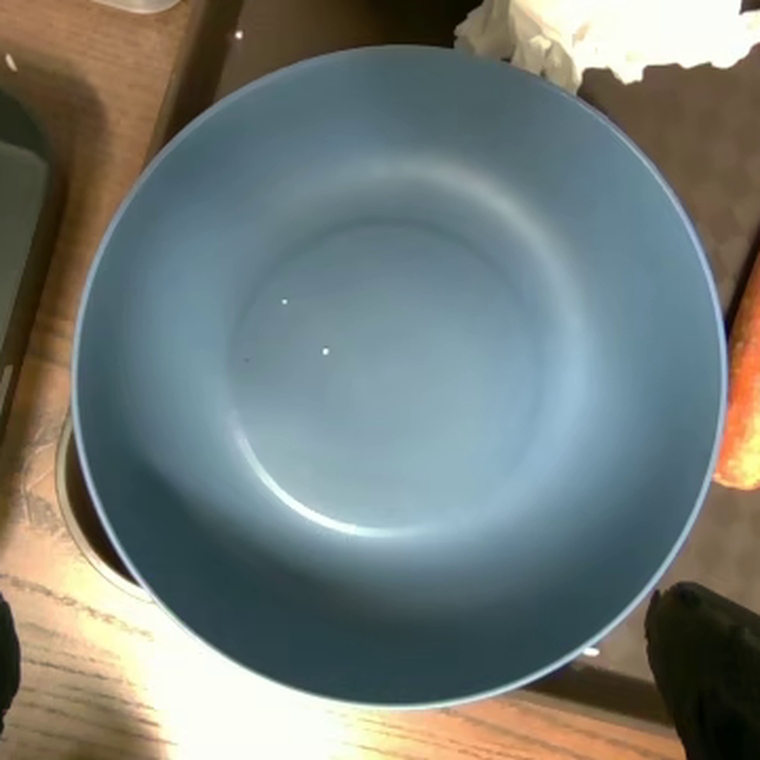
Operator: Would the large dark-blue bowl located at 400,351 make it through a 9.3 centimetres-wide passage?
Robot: no
